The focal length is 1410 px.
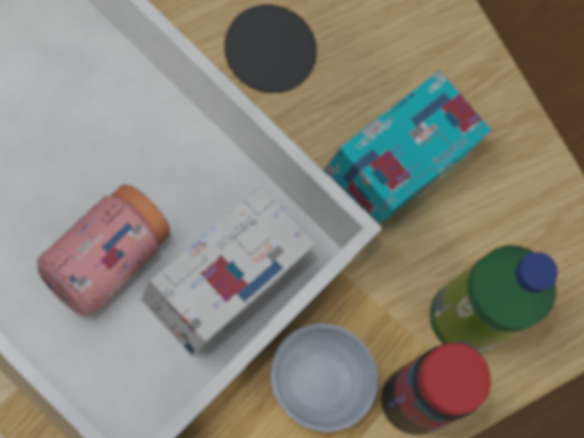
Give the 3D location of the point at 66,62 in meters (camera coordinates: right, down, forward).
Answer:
(-0.200, -0.139, 1.250)

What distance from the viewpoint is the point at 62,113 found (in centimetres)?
123.7

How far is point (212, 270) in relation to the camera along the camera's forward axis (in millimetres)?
1151

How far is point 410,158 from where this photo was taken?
1214mm

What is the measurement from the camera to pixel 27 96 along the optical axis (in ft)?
4.048

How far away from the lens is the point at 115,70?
1258mm

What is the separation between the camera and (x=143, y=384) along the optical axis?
1184mm

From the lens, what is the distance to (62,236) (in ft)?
3.795

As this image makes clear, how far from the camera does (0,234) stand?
1.194 m

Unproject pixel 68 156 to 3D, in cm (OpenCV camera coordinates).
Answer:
(-19.5, -5.5, 122.7)

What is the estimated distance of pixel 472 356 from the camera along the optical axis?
3.698 feet
